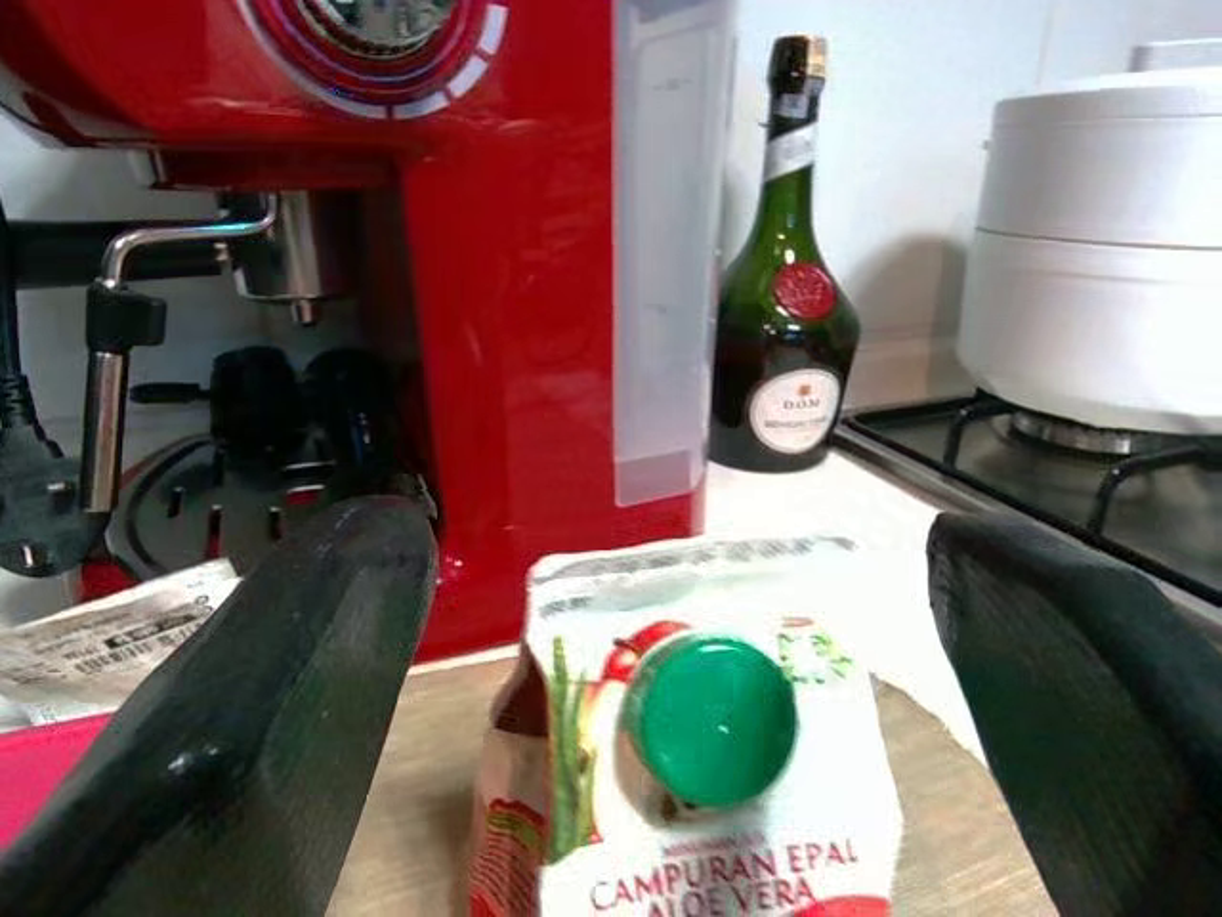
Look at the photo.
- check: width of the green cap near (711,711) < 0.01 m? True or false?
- False.
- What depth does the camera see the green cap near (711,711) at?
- Approximately 13.3 cm.
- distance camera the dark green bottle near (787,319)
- Approximately 44.4 cm.
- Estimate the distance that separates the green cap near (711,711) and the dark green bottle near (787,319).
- Approximately 34.4 cm.
